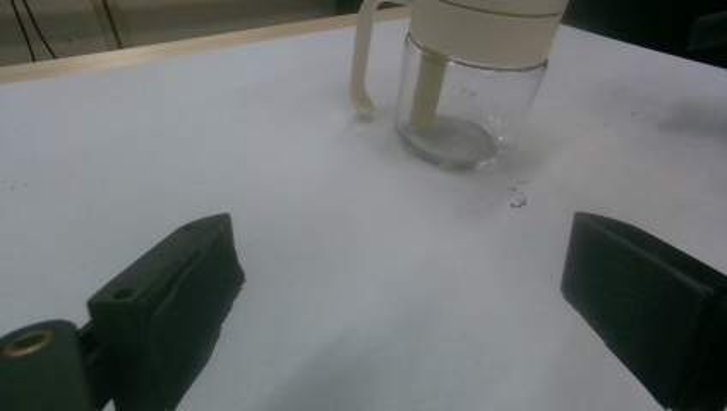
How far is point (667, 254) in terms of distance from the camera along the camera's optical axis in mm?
61

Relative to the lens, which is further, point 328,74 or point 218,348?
point 328,74

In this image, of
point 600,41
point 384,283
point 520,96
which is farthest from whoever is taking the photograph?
point 600,41

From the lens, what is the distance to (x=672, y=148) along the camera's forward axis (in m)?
0.288

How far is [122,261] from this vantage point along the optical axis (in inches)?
6.52

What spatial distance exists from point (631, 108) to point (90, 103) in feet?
1.458

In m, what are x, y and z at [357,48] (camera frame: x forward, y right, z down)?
(0.243, -0.004, -0.103)

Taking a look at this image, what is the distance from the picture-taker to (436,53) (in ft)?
0.658

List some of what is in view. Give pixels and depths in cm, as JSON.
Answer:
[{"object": "jar", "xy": [463, 95], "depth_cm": 20.7}]

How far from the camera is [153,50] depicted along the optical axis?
0.394 metres

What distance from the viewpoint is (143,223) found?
0.601 ft

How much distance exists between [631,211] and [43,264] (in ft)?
1.017

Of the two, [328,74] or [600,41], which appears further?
[600,41]

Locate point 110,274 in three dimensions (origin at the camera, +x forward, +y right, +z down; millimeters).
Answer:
(160, -109, 30)

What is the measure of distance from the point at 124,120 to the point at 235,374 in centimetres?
20.0

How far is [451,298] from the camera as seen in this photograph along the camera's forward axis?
6.57 inches

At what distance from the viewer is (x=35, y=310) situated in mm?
145

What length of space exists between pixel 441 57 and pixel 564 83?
9.11 inches
